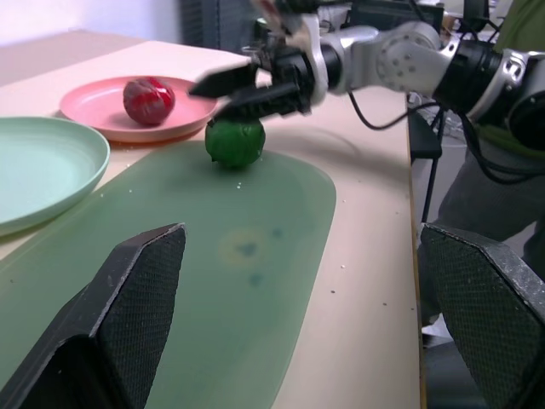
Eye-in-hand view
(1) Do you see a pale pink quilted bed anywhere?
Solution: no
(2) Point (471, 302): more than 5.1 inches from the lens or not?
Solution: no
(3) Along the viewing direction, how far away is the dark green ball?
Solution: 12.9 inches
